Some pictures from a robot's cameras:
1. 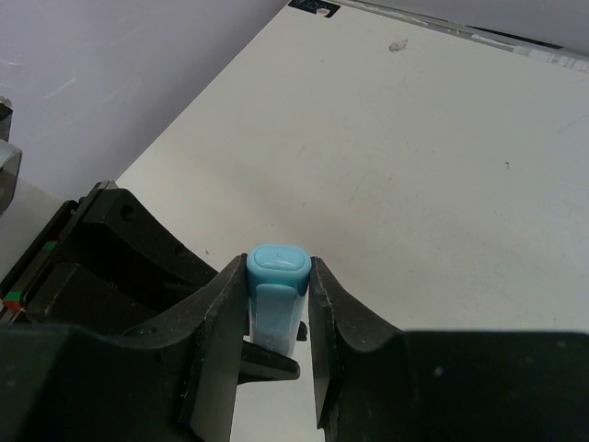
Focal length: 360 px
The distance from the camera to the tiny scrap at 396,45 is 57.4 centimeters.
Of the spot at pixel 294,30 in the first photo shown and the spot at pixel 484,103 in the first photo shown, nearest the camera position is the spot at pixel 484,103 in the first photo shown.
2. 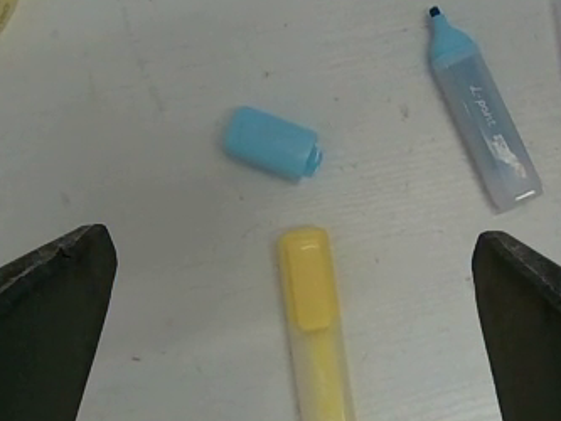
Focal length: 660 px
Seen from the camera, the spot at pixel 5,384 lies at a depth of 10.5 centimeters.
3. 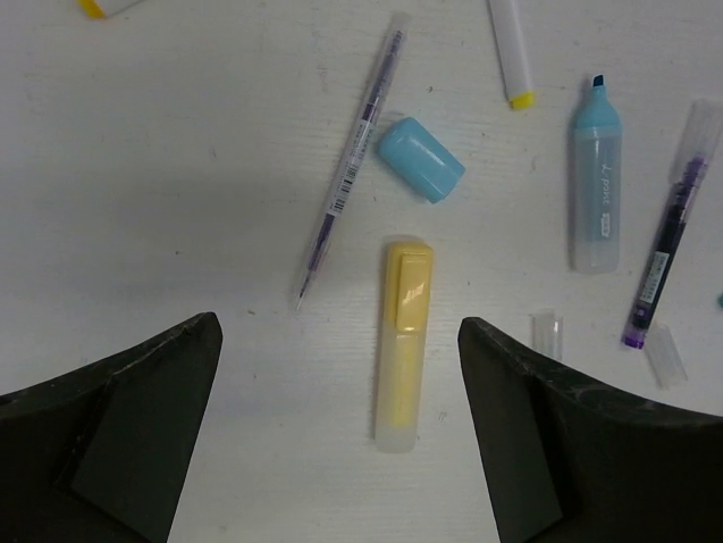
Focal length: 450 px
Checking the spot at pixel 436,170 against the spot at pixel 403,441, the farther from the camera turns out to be the spot at pixel 403,441.
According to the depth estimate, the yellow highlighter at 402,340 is 23.4 centimeters from the camera.
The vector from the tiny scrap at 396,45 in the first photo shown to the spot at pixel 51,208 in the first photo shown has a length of 57.3 centimeters.
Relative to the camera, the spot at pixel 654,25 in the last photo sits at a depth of 23.6 centimeters.
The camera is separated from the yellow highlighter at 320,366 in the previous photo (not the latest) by 29.4 centimeters.
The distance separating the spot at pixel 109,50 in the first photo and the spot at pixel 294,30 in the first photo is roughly 31.7 centimeters.
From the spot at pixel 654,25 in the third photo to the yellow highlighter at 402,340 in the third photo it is 21.2 centimeters.
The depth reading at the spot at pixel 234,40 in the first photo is 70.7 centimeters.
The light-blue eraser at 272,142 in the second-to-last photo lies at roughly 30.0 centimeters from the camera.
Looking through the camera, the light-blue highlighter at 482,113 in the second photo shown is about 30.1 centimeters away.
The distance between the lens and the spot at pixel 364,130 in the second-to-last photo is 31.5 centimeters.
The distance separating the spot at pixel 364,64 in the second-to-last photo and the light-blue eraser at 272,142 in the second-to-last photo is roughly 6.3 centimeters.
